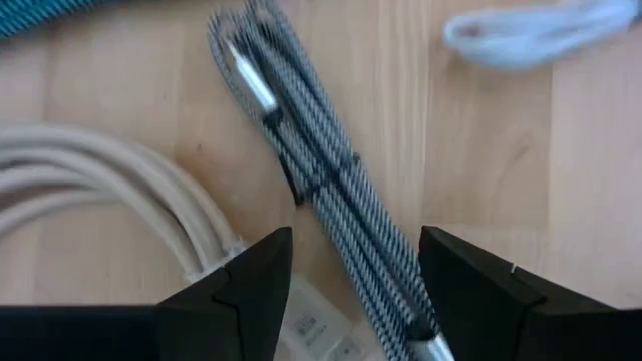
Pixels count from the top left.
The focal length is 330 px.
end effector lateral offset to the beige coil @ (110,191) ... 3.2 inches left
